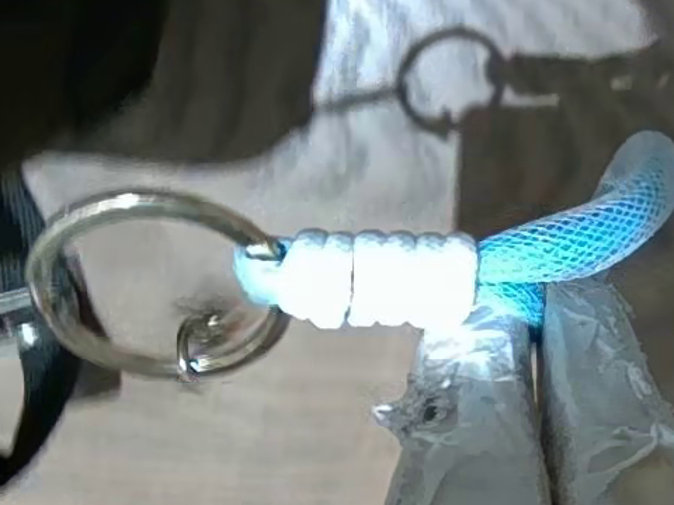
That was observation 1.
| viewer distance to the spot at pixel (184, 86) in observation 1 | 0.27 meters |
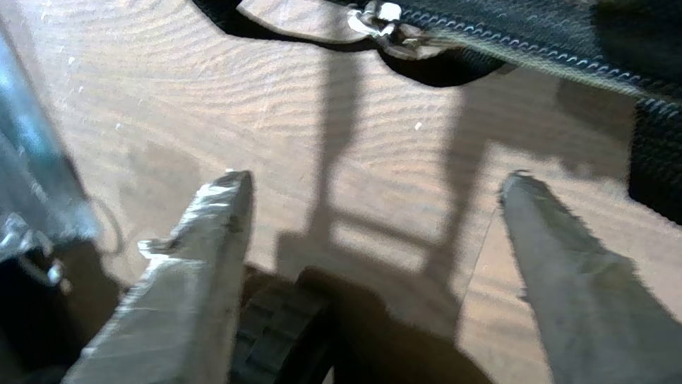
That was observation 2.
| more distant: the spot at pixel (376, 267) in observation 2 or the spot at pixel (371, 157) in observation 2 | the spot at pixel (376, 267) in observation 2 |
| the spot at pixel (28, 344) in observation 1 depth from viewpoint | 0.30 meters |
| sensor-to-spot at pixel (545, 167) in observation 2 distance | 0.26 meters |
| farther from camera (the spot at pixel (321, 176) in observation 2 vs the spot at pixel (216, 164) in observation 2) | the spot at pixel (216, 164) in observation 2 |
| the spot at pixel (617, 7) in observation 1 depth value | 0.25 meters |
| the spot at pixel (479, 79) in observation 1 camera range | 0.26 meters |
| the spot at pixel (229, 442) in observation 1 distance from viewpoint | 0.32 meters |
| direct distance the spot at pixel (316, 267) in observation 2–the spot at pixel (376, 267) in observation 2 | 0.06 meters |
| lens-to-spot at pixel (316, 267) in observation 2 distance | 0.40 meters |
